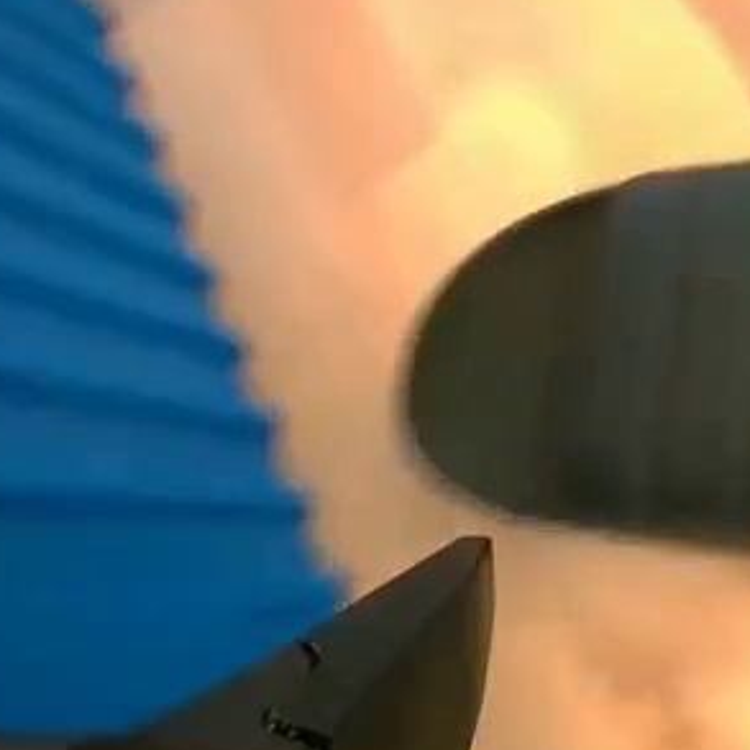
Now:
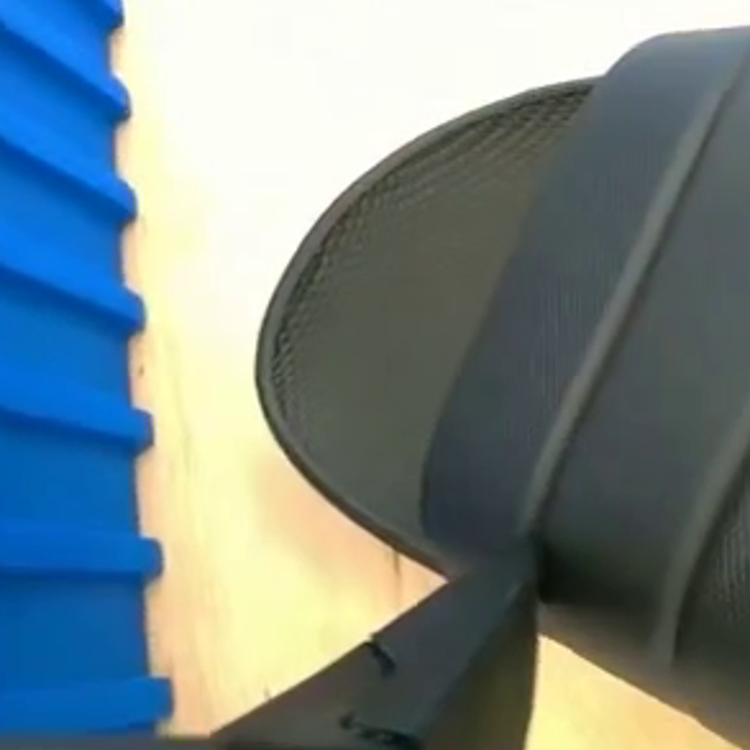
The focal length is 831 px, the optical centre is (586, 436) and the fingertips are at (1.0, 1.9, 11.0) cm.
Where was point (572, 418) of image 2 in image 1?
[659, 420]
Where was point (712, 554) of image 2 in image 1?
out of view
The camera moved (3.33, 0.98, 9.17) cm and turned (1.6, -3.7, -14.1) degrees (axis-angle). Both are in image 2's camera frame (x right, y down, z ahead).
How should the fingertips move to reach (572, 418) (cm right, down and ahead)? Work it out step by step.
Match in image 1: (659, 420)
Lens distortion: small
Corrected for the turn = (659, 420) rotated by (-1.6, 3.7, 14.1) degrees = (712, 468)
Parallax in x = 712 - 572 = 140 px
Pixels from centre = 712 - 586 = 126 px
Depth = (focal length * move right - pixels from centre * move ahead) / parallax = (831 * 3.33 - 126 * 9.17) / 140 = (2767.23 - 1155.42) / 140 = 1611.81 / 140 = 11.5 cm
Right of the camera = (x - centre x) * depth / focal length = (572 - 586) * 11.5 / 831 = -0.2 cm
Down from the camera = (y - centre y) * depth / focal length = (418 - 436) * 11.5 / 831 = -0.2 cm
Offset = (right, down, depth) - fingertips = (-0.2, -0.2, 11.5) - (1.0, 1.9, 11.0) = (-1.2, -2.1, 0.5) cm
Between the fingers? no
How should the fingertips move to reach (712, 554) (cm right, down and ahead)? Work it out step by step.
Match in image 1: out of view, so can't triangulate
Depth ≈ 9.5 cm
Right of the camera = (x - centre x) * depth / focal length = (712 - 586) * 9.5 / 831 = 1.4 cm
Down from the camera = (y - centre y) * depth / focal length = (554 - 436) * 9.5 / 831 = 1.3 cm
Offset = (right, down, depth) - fingertips = (1.4, 1.3, 9.5) - (1.0, 1.9, 11.0) = (0.4, -0.6, -1.5) cm
Between the fingers? maybe
